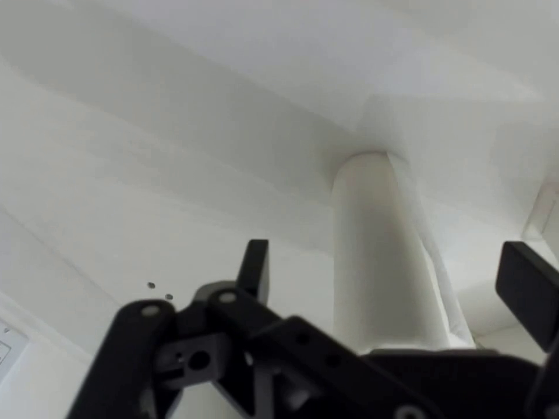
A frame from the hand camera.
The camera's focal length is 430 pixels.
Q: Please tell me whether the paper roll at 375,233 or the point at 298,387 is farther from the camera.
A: the paper roll at 375,233
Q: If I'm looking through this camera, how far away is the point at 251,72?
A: 479 mm
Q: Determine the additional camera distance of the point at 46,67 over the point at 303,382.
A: 404 mm
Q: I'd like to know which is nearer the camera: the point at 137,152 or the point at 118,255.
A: the point at 137,152
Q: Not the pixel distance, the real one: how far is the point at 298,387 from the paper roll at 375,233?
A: 310 mm
